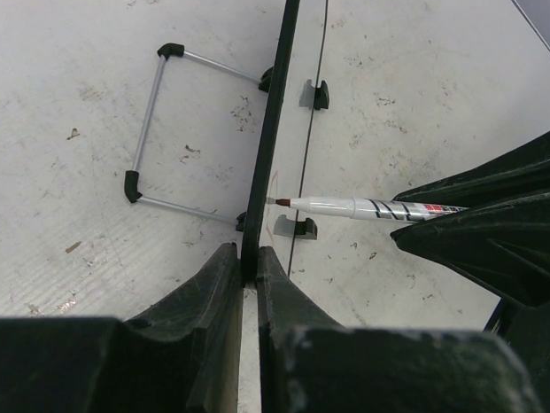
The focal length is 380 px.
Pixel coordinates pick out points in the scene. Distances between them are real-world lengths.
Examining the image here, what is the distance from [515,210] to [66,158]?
301 millimetres

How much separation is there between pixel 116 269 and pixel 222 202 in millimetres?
105

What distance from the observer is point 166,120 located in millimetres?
339

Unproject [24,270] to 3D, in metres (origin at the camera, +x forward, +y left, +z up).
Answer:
(0.268, 0.182, -0.046)

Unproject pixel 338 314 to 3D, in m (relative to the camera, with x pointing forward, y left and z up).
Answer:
(0.364, -0.060, -0.102)

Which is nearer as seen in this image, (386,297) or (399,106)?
(386,297)

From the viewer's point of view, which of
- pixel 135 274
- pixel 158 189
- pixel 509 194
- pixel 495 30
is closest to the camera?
pixel 509 194

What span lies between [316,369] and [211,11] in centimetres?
41.4

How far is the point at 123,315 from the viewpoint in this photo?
289 mm

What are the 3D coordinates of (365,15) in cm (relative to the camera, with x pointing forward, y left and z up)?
(47.1, -11.0, 23.3)

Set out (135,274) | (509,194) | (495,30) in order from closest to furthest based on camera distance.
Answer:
(509,194), (135,274), (495,30)

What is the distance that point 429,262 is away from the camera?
42.3cm

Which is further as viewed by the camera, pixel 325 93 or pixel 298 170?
pixel 325 93

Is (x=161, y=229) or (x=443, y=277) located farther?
(x=443, y=277)

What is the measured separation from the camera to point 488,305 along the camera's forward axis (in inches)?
17.50

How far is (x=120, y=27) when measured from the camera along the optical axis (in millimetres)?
340

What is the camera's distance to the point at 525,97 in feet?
1.858

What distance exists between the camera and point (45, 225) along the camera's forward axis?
0.281 metres

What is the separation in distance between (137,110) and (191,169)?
0.069m

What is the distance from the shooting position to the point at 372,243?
0.399 meters

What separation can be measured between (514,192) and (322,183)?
219 mm

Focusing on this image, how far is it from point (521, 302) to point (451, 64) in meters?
0.418

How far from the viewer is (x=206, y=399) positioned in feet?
0.204
